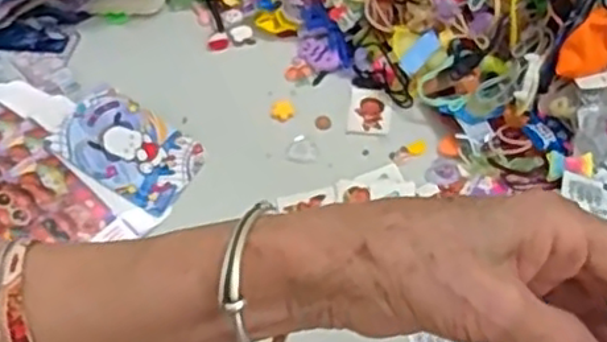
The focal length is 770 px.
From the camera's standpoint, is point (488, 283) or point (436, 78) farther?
point (436, 78)

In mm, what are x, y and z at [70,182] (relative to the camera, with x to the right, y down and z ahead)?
(-145, 8, 513)

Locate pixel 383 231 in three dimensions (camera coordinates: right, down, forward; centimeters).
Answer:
(2.7, 2.0, 25.3)

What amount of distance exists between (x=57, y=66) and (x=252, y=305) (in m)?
0.385

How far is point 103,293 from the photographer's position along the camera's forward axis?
0.952 feet

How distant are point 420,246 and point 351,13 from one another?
0.356 m

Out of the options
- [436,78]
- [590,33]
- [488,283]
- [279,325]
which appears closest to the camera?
[488,283]

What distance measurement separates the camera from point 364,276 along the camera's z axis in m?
0.255

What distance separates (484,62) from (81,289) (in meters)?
0.341

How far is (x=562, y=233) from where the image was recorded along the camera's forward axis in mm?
257

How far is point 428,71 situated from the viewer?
1.790ft

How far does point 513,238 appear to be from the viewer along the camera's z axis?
255mm

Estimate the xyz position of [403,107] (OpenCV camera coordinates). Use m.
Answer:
(0.073, -0.046, 0.558)

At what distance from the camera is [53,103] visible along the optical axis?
542mm

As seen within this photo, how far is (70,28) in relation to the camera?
62.5cm

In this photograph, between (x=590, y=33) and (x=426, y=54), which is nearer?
(x=590, y=33)

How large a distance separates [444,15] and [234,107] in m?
0.164

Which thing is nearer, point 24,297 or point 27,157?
point 24,297

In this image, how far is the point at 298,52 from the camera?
0.599 m

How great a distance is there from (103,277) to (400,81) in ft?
1.053

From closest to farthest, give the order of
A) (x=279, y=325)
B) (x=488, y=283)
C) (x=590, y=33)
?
(x=488, y=283) → (x=279, y=325) → (x=590, y=33)

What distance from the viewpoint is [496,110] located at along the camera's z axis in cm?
52.4

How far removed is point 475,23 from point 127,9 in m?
0.270
